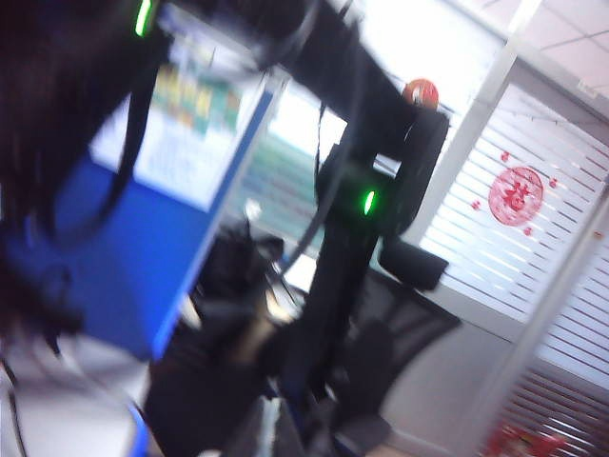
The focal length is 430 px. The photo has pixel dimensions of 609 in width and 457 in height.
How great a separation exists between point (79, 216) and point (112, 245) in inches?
2.17

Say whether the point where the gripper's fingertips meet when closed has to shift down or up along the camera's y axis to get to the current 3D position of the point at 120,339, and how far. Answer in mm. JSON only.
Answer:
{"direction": "down", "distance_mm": 116}

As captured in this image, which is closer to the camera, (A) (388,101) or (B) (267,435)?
(B) (267,435)

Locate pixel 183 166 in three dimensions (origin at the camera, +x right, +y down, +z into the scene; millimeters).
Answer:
(-170, -84, 569)

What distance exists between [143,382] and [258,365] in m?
0.821

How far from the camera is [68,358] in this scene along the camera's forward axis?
52.6cm

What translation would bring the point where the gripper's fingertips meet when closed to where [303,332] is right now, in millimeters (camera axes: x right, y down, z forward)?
(0, 66, 341)

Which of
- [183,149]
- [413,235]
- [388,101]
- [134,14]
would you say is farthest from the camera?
[413,235]

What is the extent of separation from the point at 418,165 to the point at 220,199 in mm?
315

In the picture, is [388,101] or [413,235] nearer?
[388,101]

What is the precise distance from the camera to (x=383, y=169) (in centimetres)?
36.6

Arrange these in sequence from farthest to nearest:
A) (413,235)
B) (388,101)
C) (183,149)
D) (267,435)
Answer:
(413,235) → (183,149) → (388,101) → (267,435)

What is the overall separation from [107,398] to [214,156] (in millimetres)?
322

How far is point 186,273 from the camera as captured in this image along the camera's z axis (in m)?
0.609

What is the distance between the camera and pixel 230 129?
0.568 m

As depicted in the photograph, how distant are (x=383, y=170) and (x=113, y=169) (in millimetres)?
374

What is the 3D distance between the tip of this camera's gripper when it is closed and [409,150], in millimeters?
296

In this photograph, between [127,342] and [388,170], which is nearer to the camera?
[388,170]

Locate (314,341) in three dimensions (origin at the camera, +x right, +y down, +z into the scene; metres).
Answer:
(0.002, 0.110, 0.426)

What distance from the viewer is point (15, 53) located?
0.170 metres

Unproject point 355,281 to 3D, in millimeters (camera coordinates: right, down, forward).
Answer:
(41, 49, 413)

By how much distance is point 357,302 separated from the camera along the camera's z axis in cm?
43.3

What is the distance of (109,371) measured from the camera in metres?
0.551

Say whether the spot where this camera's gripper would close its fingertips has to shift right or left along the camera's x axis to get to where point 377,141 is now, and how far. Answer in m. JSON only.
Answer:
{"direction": "right", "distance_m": 0.059}

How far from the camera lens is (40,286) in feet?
1.888

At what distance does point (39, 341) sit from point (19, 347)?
0.098ft

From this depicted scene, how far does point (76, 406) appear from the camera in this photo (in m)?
0.473
